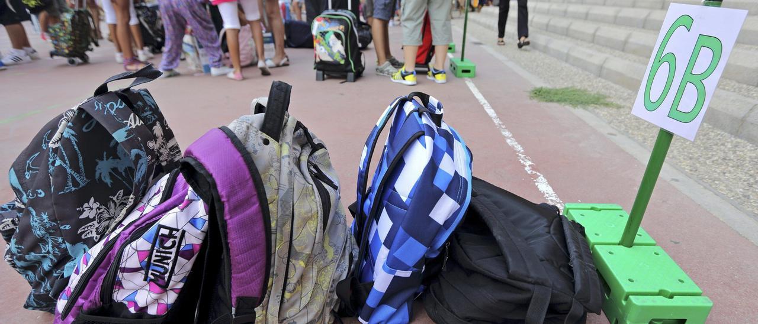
**Measure the width of the green metal post at (x=646, y=187) from the image. Measure in centimeters.**
2.4 cm.

**distance from camera to the front pocket at (x=157, y=259)? Measure in centimeters.**
77.9 cm.

**What's the camera depth reading for the patch of grass? Measure in centimeters.**
231.9 cm.

**How far does the patch of grass extend at its longest? Measure in centimeters.**
42.4 cm.

